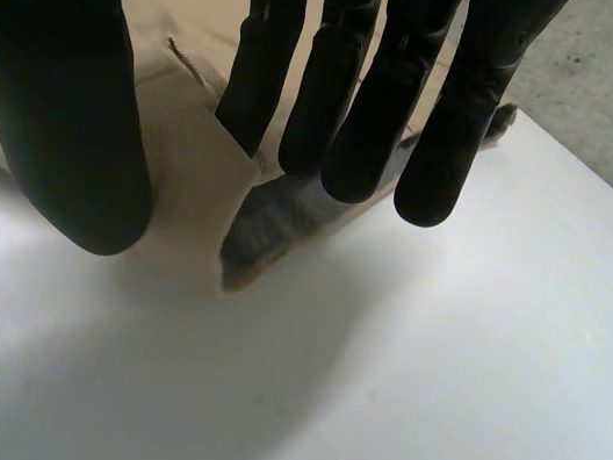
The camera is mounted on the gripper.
I need to know if the point at (310, 310) is closer than 40 centimeters to the camera.
Yes
the point at (546, 329) vs the point at (247, 330), which is further away
The point at (546, 329)
Which is closer to the camera if you compare the point at (507, 137) and the point at (384, 458)?
The point at (384, 458)
Tell me how far into the scene the point at (610, 113) sits, measured from the camera.
52.3 centimeters
need distance the point at (310, 310) to the point at (247, 330)
4.2 centimeters
